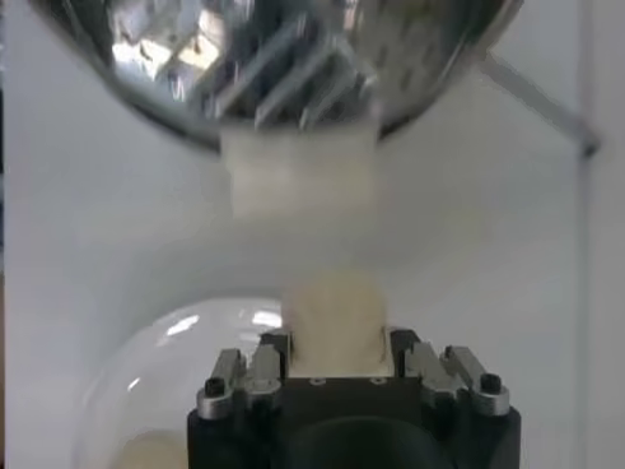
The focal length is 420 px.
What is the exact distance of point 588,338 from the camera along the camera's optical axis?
1.388 ft

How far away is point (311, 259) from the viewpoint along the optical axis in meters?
0.411

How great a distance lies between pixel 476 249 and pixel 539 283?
2.95 inches

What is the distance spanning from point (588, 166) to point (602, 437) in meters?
0.281

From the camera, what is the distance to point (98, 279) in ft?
1.312

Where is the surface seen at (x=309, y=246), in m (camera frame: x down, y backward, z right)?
(0.012, -0.411, -0.002)

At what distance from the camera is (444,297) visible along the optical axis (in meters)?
0.417

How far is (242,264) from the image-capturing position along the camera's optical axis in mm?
407

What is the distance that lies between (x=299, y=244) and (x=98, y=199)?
0.643ft

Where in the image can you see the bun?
(340,323)

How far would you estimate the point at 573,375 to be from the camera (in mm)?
423

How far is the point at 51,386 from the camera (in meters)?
0.397

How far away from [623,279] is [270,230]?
0.365 meters

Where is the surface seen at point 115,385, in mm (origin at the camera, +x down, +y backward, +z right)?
(139, -383, -181)

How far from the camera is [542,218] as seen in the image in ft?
1.384
